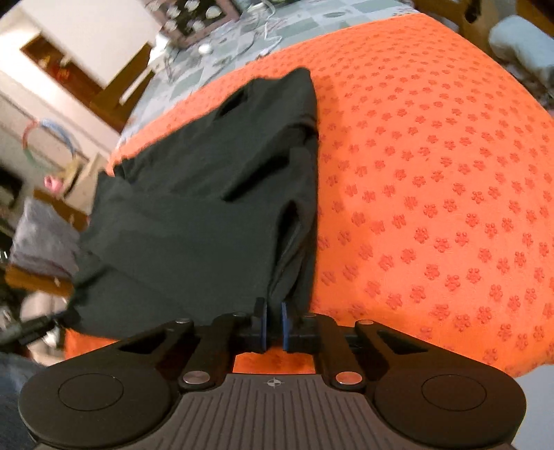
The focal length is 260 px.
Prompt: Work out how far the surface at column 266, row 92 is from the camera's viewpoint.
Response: 11.5 inches

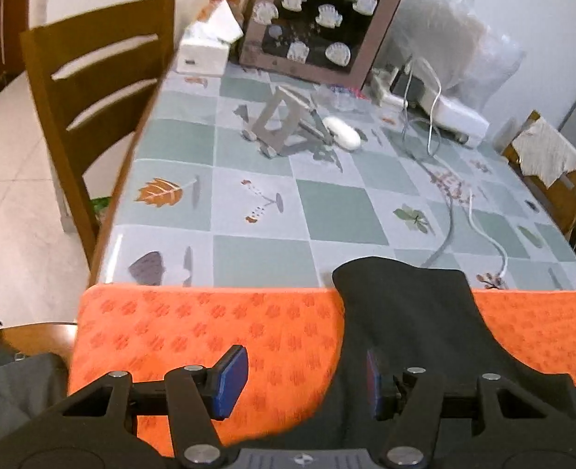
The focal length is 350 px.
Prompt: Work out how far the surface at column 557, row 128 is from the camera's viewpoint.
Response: 44.7 inches

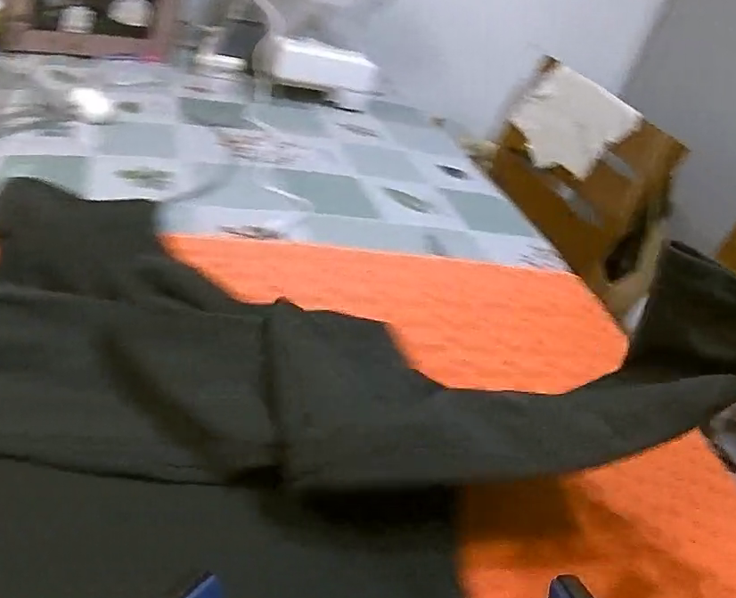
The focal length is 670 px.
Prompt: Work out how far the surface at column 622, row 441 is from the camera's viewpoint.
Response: 12.0 inches

